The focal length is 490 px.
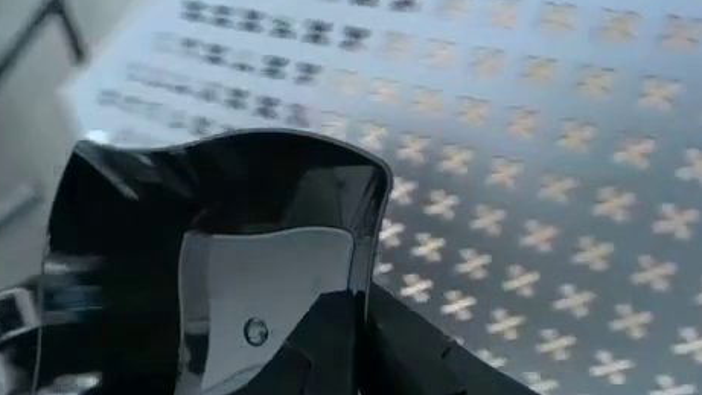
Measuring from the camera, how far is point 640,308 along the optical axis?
125mm

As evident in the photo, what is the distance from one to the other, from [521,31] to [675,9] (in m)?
0.031

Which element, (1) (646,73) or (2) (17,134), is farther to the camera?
(2) (17,134)

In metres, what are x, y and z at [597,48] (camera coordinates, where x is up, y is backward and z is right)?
(0.034, -0.120, 0.056)

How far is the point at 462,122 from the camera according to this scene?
0.136 meters

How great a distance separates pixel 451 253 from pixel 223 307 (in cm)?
6.6

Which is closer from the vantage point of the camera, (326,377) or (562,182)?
(326,377)

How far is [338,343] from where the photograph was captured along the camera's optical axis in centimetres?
7.5

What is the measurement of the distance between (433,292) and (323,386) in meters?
0.087

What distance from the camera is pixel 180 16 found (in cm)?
15.2

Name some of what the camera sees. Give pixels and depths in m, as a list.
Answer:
- mini shaped plate (209, 263): 0.139 m

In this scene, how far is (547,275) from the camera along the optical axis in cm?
13.3

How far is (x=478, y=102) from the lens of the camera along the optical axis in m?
0.134

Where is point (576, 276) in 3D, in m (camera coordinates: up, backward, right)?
(-0.020, -0.130, 0.057)

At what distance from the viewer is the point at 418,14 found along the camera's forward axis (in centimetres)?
13.6

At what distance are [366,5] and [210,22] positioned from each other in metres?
0.047

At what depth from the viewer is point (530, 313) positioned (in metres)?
0.135

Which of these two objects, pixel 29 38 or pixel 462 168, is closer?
pixel 462 168
